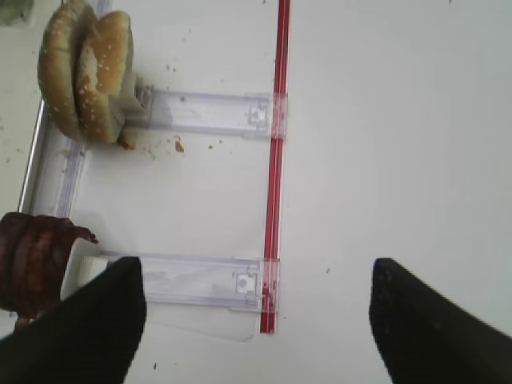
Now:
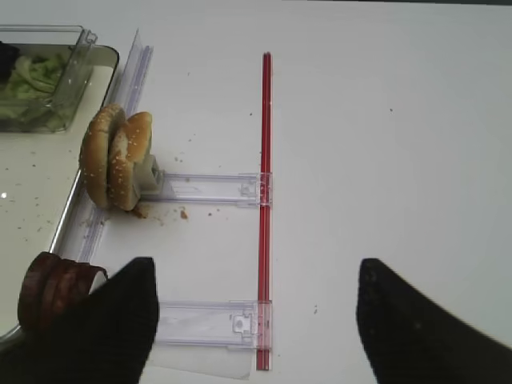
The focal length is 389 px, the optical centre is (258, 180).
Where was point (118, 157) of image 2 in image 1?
[87, 86]
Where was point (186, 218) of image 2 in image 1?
[181, 150]
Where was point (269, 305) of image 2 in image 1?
[276, 263]
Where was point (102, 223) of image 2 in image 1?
[82, 154]
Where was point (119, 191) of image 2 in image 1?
[94, 129]
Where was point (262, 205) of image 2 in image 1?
[274, 137]
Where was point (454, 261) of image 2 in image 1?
[495, 216]
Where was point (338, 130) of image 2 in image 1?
[377, 32]
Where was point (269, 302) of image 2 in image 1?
[276, 260]
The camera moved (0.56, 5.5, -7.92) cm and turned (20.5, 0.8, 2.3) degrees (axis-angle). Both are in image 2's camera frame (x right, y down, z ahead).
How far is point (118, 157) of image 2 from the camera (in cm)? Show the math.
In image 1: (87, 86)
Lens distortion: small
Without the rotation = (87, 86) rotated by (-20.5, -0.8, -2.3) degrees = (83, 234)
Shift in y = 234 − 157 = 77 px
Pixels from centre = 234 − 180 = 54 px
Depth = (focal length × move down − pixels from centre × move ahead) / shift = (389 × 5.5 − 54 × (-7.92)) / 77 = (2139.5 − (-427.68)) / 77 = 2567.18 / 77 = 33.3 cm
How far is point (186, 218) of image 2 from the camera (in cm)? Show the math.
In image 1: (181, 150)
Lens distortion: small
Without the rotation = (181, 150) rotated by (-20.5, -0.8, -2.3) degrees = (174, 296)
Shift in y = 296 − 218 = 78 px
Pixels from centre = 296 − 180 = 116 px
Depth = (focal length × move down − pixels from centre × move ahead) / shift = (389 × 5.5 − 116 × (-7.92)) / 78 = (2139.5 − (-918.72)) / 78 = 3058.22 / 78 = 39.2 cm
